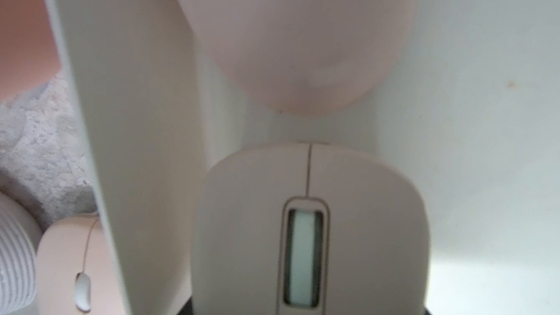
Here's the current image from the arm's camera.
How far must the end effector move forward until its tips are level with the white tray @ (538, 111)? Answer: 0.013 m.
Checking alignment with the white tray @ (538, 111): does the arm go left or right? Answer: Right.
